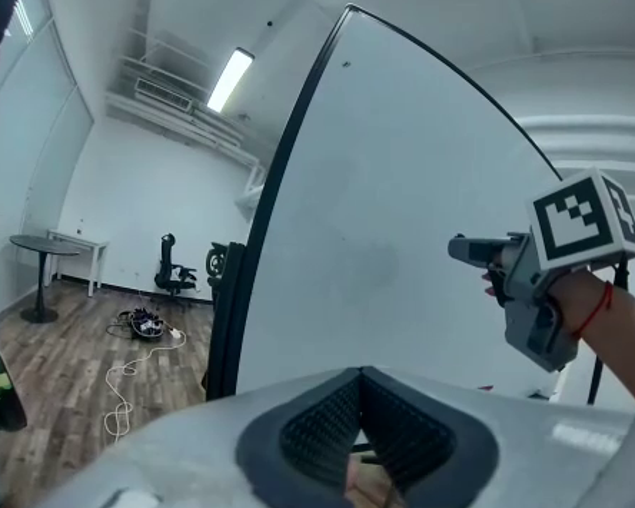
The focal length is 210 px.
Prompt: How far is point (452, 284) to the whiteboard seen at (376, 243)? [cm]
Response: Roughly 18.5 centimetres.

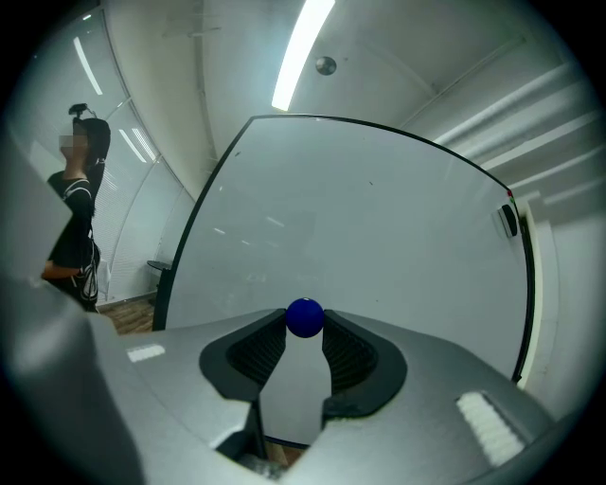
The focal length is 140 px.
Prompt: How far is the big whiteboard seen at (379, 226) to the small round blue magnet seen at (305, 317)? [cm]
Response: Roughly 23.7 centimetres.

